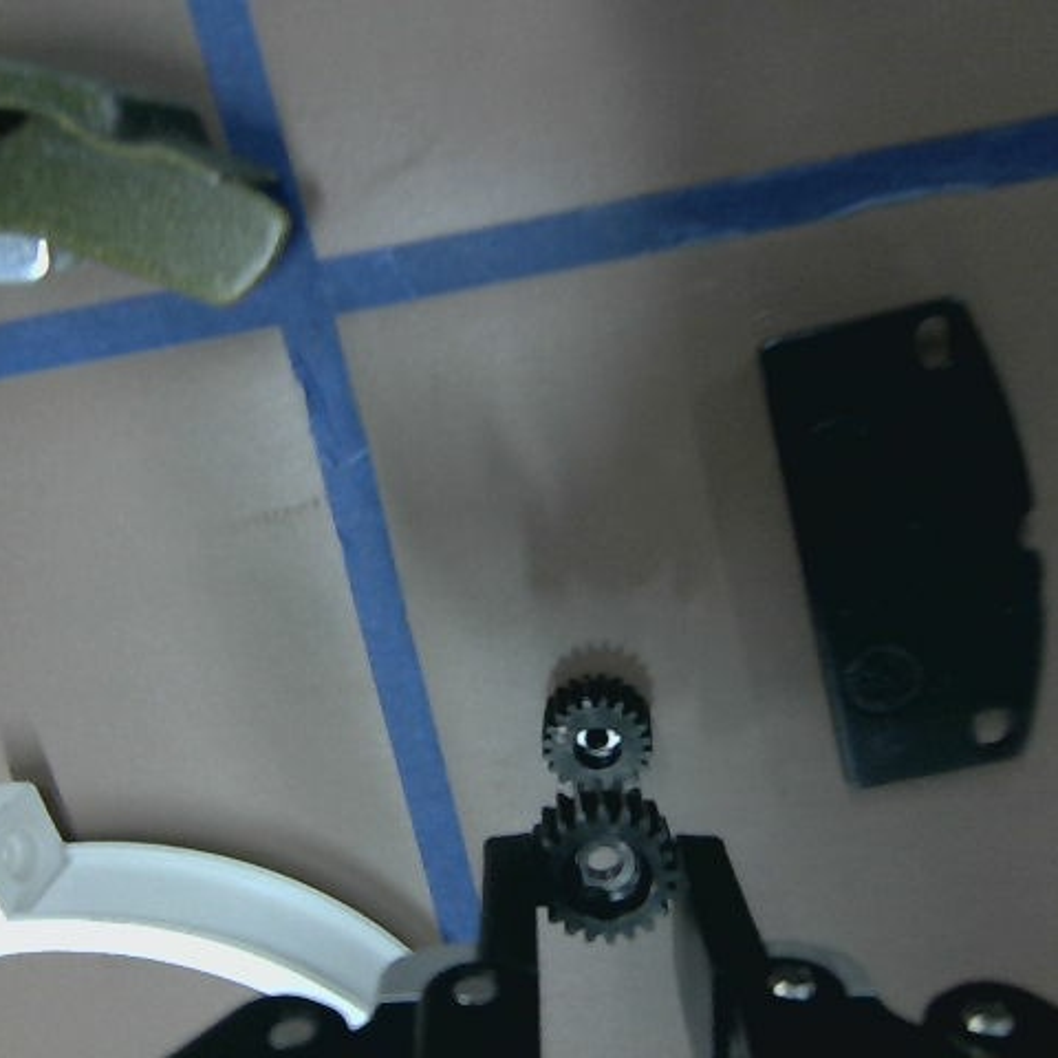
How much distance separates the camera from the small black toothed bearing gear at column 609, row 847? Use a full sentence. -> By my estimate, the small black toothed bearing gear at column 609, row 847 is 6.1 inches from the camera.
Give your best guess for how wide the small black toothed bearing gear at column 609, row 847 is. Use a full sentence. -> Side to side, the width of the small black toothed bearing gear at column 609, row 847 is about 0.8 inches.
